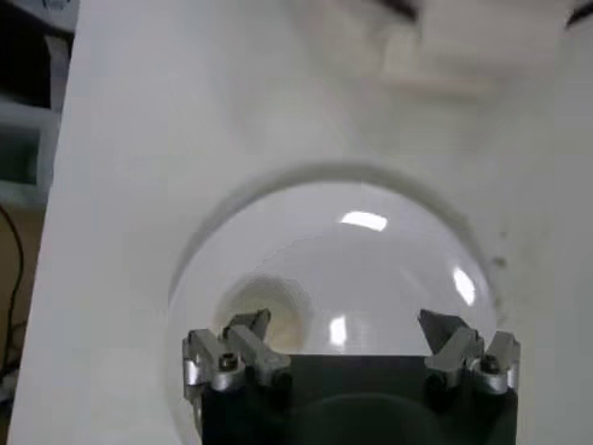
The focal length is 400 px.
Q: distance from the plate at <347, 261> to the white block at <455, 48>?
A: 20.5 centimeters
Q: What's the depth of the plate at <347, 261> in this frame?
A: 38.6 centimeters
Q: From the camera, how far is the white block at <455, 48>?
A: 28.6 centimeters
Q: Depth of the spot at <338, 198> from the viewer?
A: 37.4 centimeters
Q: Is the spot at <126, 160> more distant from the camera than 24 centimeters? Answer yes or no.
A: yes
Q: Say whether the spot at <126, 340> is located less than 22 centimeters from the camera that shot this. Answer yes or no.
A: no
